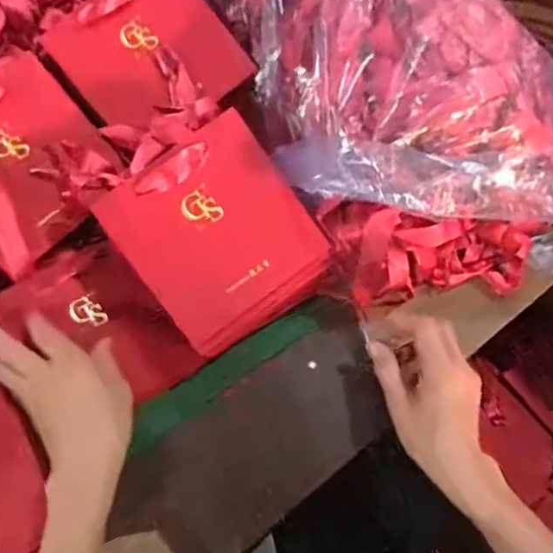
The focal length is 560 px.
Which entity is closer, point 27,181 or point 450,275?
point 27,181

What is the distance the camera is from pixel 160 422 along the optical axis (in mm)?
501

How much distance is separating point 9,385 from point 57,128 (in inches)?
8.72

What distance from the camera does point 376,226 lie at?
446 millimetres

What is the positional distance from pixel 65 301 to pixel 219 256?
0.148 metres

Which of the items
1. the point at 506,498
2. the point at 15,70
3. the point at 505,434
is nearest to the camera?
the point at 506,498

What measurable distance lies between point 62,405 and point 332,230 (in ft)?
0.840

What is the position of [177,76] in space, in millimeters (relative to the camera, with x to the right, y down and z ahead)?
(-89, -178, 493)

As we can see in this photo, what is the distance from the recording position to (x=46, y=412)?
16.41 inches

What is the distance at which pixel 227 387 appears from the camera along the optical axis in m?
0.517

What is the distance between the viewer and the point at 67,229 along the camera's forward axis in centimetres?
49.0

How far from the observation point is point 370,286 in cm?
47.1

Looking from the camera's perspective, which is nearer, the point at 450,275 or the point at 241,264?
the point at 241,264

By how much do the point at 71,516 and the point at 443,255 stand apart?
371 mm

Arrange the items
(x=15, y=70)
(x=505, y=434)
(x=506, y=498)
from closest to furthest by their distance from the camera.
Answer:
(x=506, y=498)
(x=15, y=70)
(x=505, y=434)

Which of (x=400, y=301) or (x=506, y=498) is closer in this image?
(x=506, y=498)

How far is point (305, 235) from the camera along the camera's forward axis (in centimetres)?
45.7

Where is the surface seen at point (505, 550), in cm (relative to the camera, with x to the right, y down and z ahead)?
(16.8, 20.3, 41.6)

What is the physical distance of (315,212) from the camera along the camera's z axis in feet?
1.530

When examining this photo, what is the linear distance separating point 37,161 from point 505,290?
44.0cm

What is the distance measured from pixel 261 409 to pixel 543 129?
337 millimetres

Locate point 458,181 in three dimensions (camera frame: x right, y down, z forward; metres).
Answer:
(0.132, -0.069, 0.410)

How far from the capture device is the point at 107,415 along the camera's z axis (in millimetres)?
422
